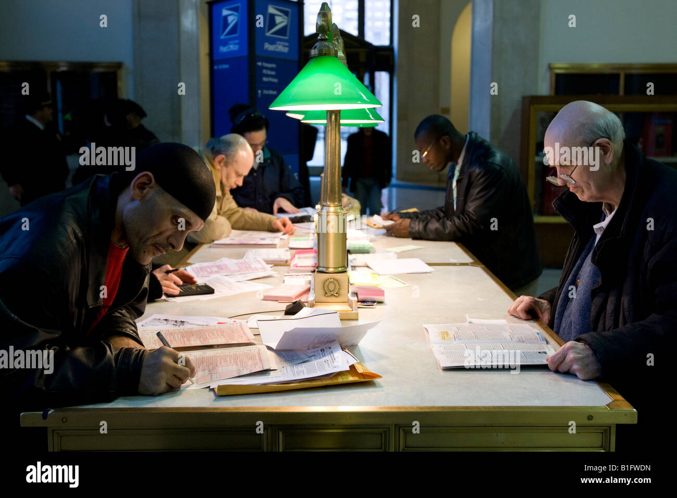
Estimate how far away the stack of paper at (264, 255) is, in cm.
390.4
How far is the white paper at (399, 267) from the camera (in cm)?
354.5
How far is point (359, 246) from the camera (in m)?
4.059
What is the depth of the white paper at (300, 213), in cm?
562.1
